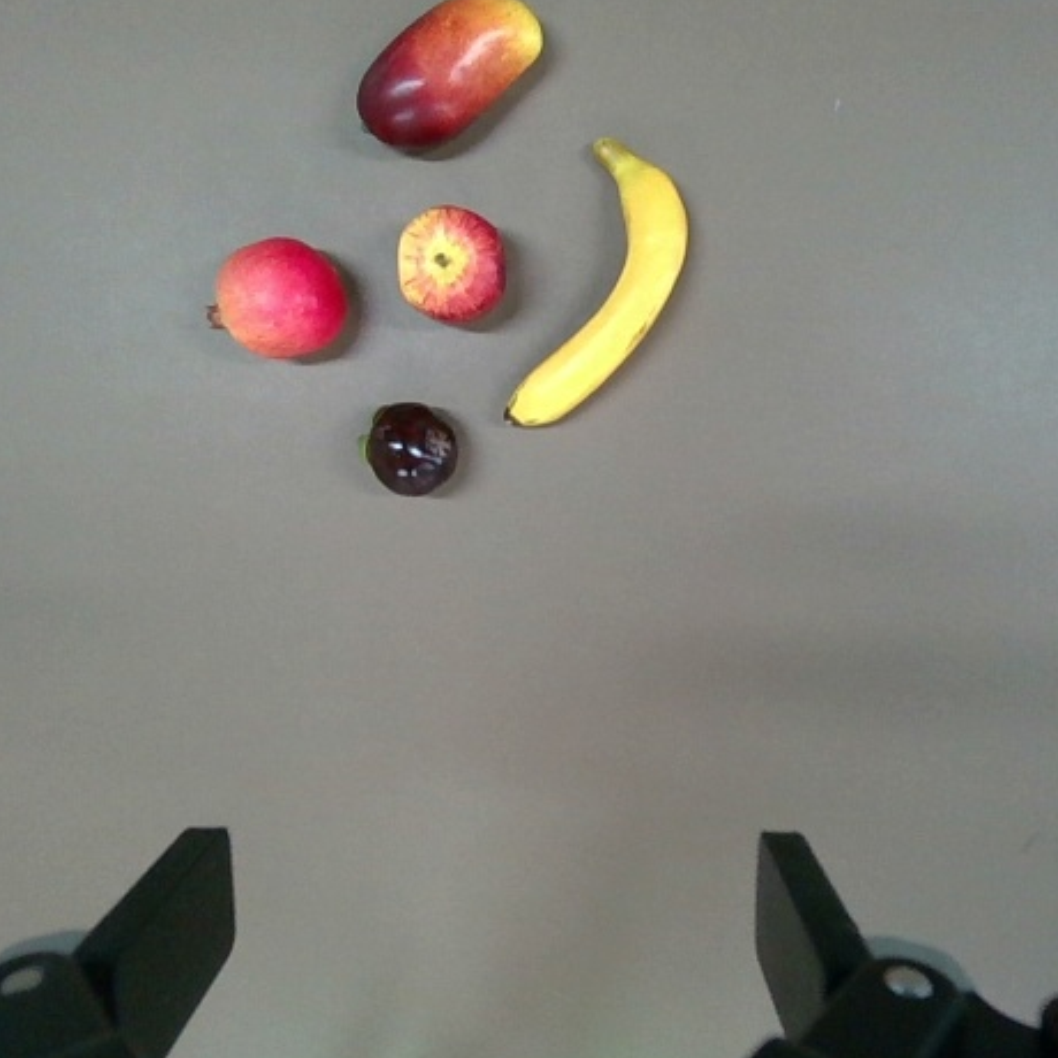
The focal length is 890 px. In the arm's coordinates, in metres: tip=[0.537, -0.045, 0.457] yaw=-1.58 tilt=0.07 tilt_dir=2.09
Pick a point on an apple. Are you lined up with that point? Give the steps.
Apple: pixel (454, 261)
Going straight down, the gripper lands at: (573, 549)
Error right in the image ≈ -0.068 m
Error up in the image ≈ 0.185 m
Image right, in the arm's axes = (cos(yaw), sin(yaw)) = (cos(-1.58), sin(-1.58)) = (-0.009, -1.000)
Image up, in the arm's axes = (-sin(yaw), cos(yaw)) = (1.000, -0.009)
Move = error right × image right + error up × image up = -0.068 × (-0.009, -1.000) + 0.185 × (1.000, -0.009) = (0.186, 0.066) m
Goal = tip + move = (0.537, -0.045) + (0.186, 0.066) = (0.723, 0.021) m
Length of the move = √(0.186² + 0.066²) = 0.197 m
Lined up (within 0.02 m)? 0.197 ≥ 0.02, so no
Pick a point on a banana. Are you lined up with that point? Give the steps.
Banana: pixel (601, 346)
Going straight down, the gripper lands at: (573, 549)
Error right in the image ≈ 0.021 m
Error up in the image ≈ 0.135 m
Image right, in the arm's axes = (cos(yaw), sin(yaw)) = (cos(-1.58), sin(-1.58)) = (-0.009, -1.000)
Image up, in the arm's axes = (-sin(yaw), cos(yaw)) = (1.000, -0.009)
Move = error right × image right + error up × image up = 0.021 × (-0.009, -1.000) + 0.135 × (1.000, -0.009) = (0.135, -0.022) m
Goal = tip + move = (0.537, -0.045) + (0.135, -0.022) = (0.672, -0.067) m
Length of the move = √(0.135² + (-0.022)²) = 0.137 m
Lined up (within 0.02 m)? 0.137 ≥ 0.02, so no
